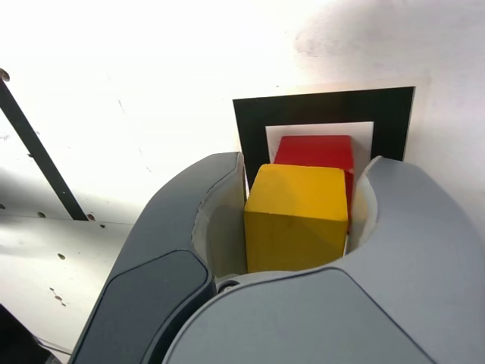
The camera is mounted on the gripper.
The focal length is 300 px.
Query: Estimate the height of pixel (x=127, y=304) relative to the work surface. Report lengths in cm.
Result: About 13.7cm
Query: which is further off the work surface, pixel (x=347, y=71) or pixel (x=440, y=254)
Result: Pixel (x=440, y=254)
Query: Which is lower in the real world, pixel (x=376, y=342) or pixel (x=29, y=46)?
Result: Pixel (x=29, y=46)
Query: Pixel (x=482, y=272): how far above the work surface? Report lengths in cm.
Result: About 11.8cm
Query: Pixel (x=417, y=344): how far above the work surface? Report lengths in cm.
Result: About 13.6cm
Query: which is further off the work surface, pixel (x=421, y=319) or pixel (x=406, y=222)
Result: Pixel (x=421, y=319)
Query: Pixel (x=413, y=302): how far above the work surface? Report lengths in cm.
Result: About 12.8cm
